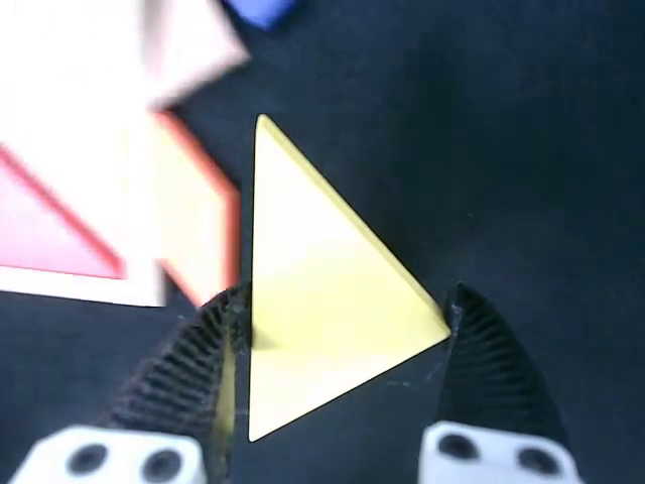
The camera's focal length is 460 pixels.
distance camera the surface at x=504, y=426
(Unit: cm) Format: JSON
Answer: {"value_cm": 8.0}
distance camera the surface at x=492, y=28
(Unit: cm) Format: JSON
Answer: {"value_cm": 14.6}
Distance between the surface at x=517, y=161 and the surface at x=324, y=174 please
(Unit: cm) Format: JSON
Answer: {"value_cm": 6.7}
